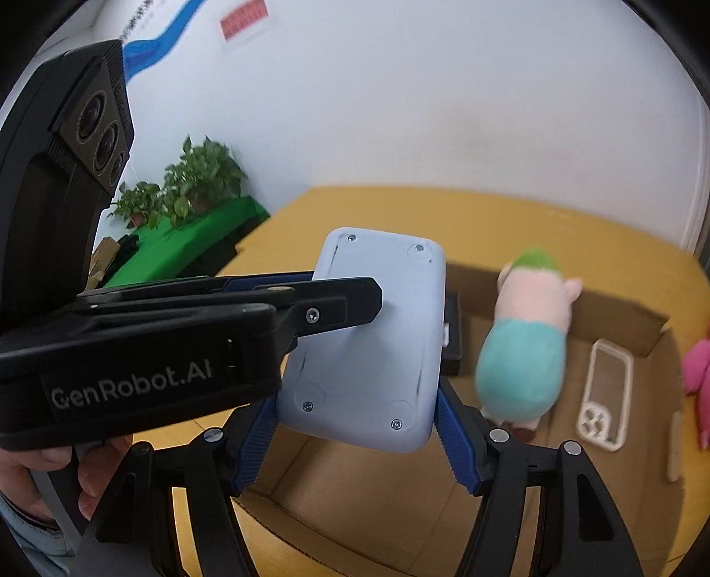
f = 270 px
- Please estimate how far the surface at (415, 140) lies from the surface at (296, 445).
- Around 73.6 centimetres.
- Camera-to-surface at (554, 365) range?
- The camera is 18.7 centimetres from the surface at (554, 365).
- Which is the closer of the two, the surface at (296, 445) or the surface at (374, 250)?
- The surface at (374, 250) is nearer the lens.
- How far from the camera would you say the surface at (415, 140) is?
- The camera is 62.4 centimetres from the surface at (415, 140).
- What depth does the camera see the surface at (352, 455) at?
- It's 26.4 centimetres away.
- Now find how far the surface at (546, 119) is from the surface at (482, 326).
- It comes to 54.6 centimetres.
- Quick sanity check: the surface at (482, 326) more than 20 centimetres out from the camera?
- yes
